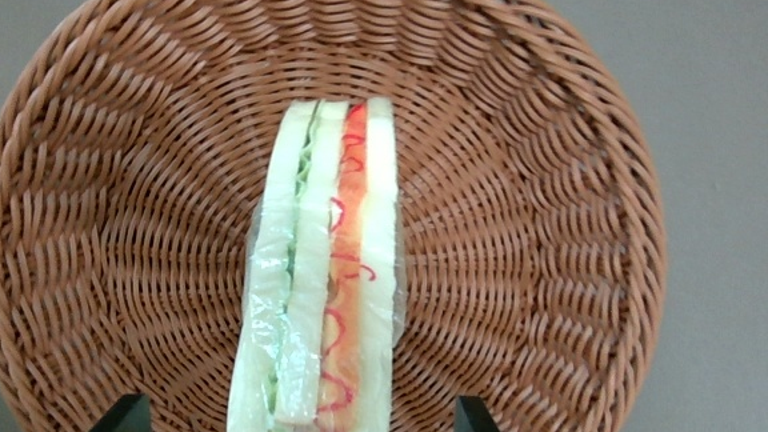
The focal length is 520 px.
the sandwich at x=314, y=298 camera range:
170 mm
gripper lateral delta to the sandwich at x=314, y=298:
2 mm right
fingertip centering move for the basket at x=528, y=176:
101 mm right; 67 mm up
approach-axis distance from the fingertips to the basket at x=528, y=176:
96 mm
